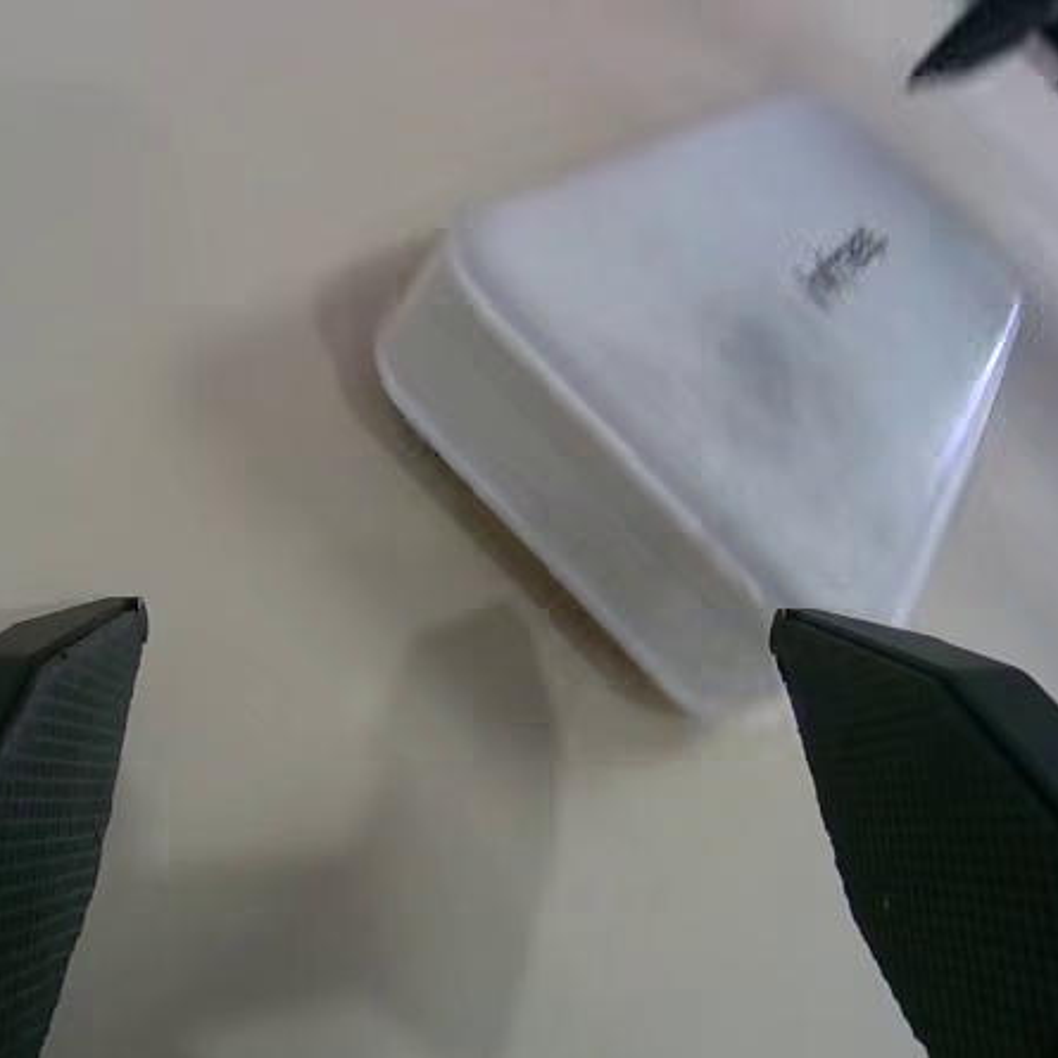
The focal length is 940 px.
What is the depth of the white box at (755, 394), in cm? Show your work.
Real size ≈ 7.6 cm
Opposite edges: (557, 186), (926, 573)
Size in the image = √((926 − 557)² + (573 − 186)²) = 535 px
Distance = focal length × real size / size in the image = 940 × 7.6 / 535 = 13.4 cm
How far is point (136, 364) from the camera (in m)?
0.124
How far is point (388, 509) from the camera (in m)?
0.133
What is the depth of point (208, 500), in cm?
12.0
